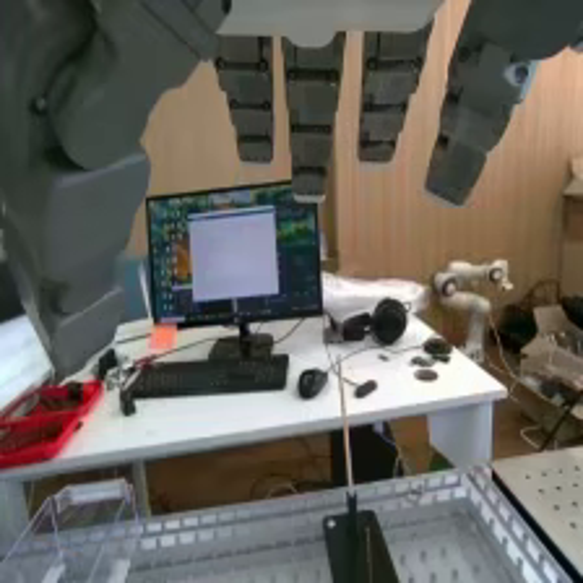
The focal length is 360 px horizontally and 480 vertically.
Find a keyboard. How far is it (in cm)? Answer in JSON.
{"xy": [251, 376], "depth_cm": 97.3}
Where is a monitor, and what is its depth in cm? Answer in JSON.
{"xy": [240, 256], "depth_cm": 111.3}
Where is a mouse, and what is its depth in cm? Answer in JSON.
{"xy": [311, 383], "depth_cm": 87.9}
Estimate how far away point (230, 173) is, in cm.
272.4
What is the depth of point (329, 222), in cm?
278.4
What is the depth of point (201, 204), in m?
1.115
